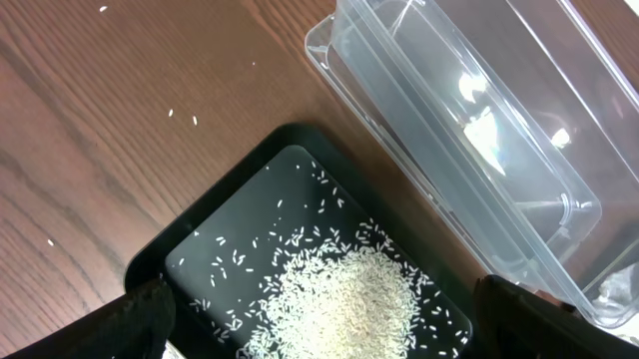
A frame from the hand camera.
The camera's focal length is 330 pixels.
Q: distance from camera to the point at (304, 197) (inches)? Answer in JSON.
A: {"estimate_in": 11.4}
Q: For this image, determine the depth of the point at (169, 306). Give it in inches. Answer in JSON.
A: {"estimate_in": 3.9}
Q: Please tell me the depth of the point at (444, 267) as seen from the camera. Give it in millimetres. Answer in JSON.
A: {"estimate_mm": 302}
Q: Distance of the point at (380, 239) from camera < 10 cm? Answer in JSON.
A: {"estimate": false}
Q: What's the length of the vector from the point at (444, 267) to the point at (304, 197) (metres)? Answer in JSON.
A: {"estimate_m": 0.147}
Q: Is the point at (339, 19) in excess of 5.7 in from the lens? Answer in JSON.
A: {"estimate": true}
